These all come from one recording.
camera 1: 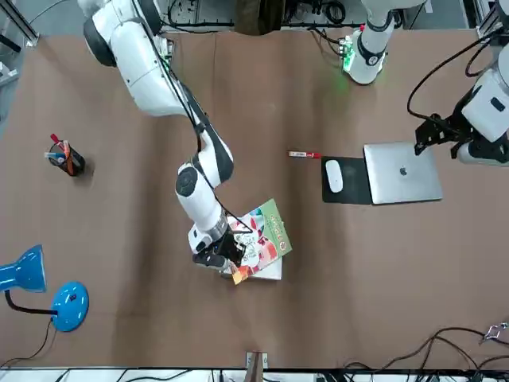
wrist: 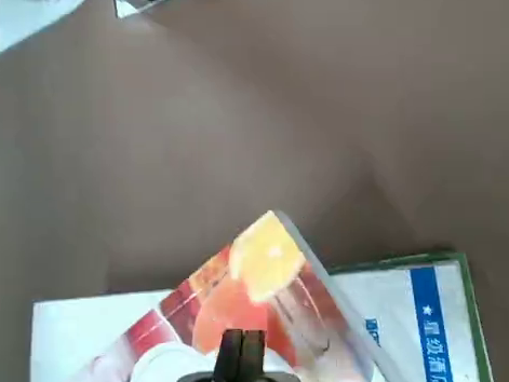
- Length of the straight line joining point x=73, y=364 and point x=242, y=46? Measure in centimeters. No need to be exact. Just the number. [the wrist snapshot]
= 21
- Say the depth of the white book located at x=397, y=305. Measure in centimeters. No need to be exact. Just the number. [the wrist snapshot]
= 16
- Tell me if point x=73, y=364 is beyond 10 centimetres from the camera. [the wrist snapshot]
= yes
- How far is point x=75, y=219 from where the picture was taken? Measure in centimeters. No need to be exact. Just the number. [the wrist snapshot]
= 31
